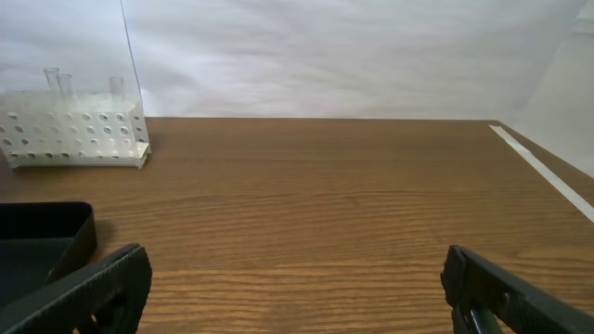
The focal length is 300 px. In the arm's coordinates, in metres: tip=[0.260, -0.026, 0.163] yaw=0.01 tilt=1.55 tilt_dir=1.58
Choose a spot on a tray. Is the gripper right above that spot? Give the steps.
Tray: pixel (42, 246)
Spot straight below the gripper: below the picture
Offset right in the picture ≈ -0.259 m
Offset up in the picture ≈ 0.160 m
Picture right, in the arm's axes = (cos(yaw), sin(yaw)) = (cos(0.01), sin(0.01)) = (1.000, 0.010)
Picture up, in the arm's axes = (-sin(yaw), cos(yaw)) = (-0.010, 1.000)
Move = offset right × picture right + offset up × picture up = -0.259 × (1.000, 0.010) + 0.160 × (-0.010, 1.000) = (-0.261, 0.157) m
Goal = tip + move = (0.260, -0.026) + (-0.261, 0.157) = (-0.001, 0.131) m
Distance to move = √((-0.261)² + 0.157²) = 0.305 m
Lined up (within 0.02 m)? 0.305 ≥ 0.02, so no
